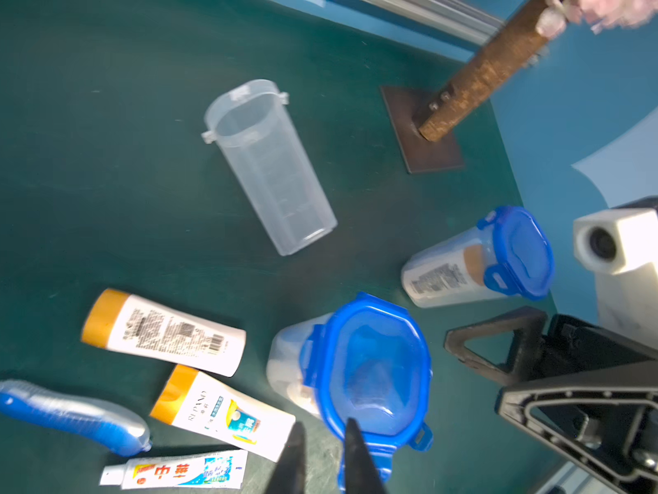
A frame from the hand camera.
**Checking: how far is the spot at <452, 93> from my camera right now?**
About 39.9 cm from the camera.

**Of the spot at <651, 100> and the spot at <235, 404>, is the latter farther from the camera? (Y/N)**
N.

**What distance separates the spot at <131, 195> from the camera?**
Depth: 25.3 cm.

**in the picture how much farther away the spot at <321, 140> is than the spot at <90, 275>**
Roughly 14.4 cm farther from the camera.

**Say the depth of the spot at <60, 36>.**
I'd say 26.1 cm.

